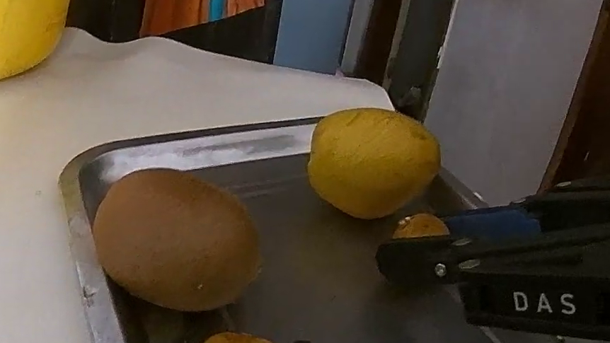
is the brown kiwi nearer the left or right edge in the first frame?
left
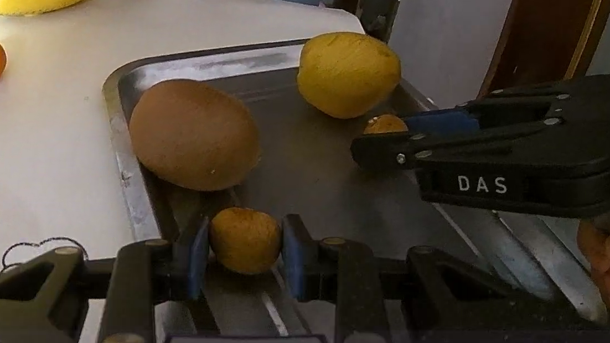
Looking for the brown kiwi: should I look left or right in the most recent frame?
left
